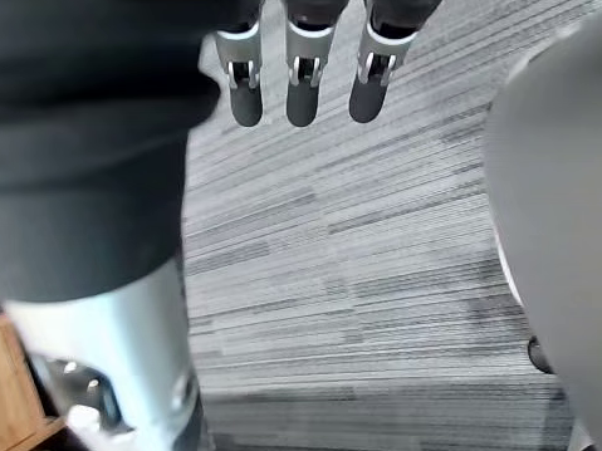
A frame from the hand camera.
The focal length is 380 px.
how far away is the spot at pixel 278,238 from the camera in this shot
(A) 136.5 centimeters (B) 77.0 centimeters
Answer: B
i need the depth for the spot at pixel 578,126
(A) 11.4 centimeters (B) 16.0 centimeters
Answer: A
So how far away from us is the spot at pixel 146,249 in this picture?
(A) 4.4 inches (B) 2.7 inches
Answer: B
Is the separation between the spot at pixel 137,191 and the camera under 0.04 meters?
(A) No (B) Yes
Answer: A
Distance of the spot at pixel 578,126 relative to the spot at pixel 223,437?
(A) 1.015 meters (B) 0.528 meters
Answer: A
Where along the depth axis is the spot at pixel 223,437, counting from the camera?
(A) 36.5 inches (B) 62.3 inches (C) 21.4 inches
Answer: A
